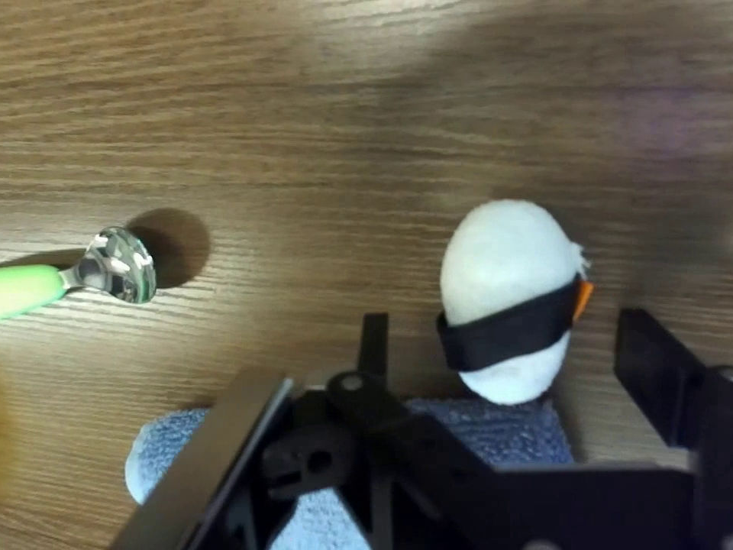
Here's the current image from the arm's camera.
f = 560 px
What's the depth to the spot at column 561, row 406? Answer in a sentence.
The distance from the camera to the spot at column 561, row 406 is 19.1 centimeters.

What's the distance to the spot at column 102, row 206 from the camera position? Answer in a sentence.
The picture puts the spot at column 102, row 206 at a depth of 23.9 centimeters.

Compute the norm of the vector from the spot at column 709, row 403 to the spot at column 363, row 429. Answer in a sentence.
The 3D distance between the spot at column 709, row 403 and the spot at column 363, row 429 comes to 6.6 centimeters.

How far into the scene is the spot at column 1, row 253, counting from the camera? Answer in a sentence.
The depth of the spot at column 1, row 253 is 27.0 centimeters.

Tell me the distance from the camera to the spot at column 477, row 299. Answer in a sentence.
Seen from the camera, the spot at column 477, row 299 lies at a depth of 15.2 centimeters.

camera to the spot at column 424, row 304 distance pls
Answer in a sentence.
The depth at the spot at column 424, row 304 is 19.9 centimeters.

